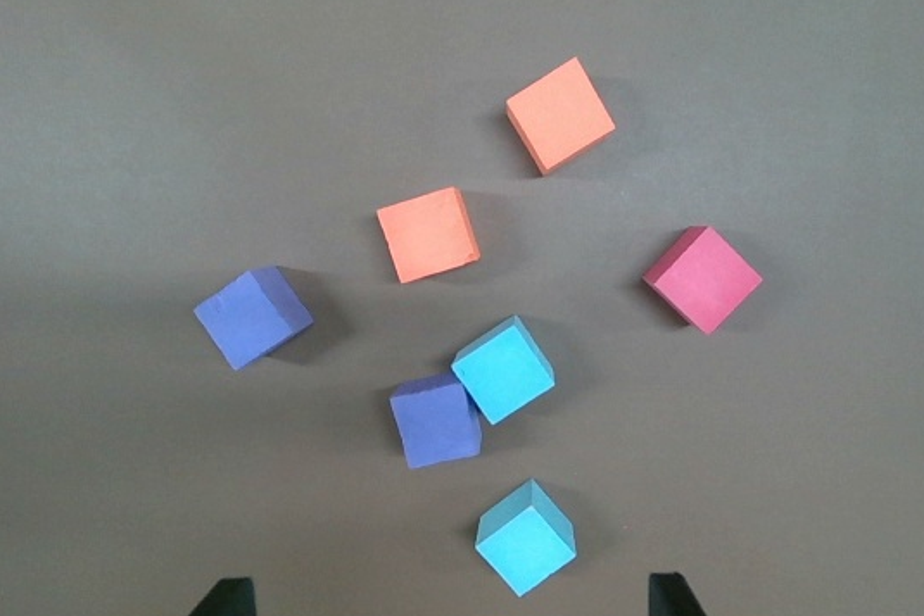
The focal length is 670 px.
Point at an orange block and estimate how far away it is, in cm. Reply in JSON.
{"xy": [560, 118], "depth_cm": 48.7}
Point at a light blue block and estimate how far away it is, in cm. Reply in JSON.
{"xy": [525, 537], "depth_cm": 54.9}
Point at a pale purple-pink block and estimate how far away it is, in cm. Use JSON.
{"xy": [698, 276], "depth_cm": 50.3}
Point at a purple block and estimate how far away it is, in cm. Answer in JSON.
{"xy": [434, 408], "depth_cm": 53.5}
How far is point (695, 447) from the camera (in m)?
0.588
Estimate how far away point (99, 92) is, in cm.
55.9
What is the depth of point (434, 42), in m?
0.541
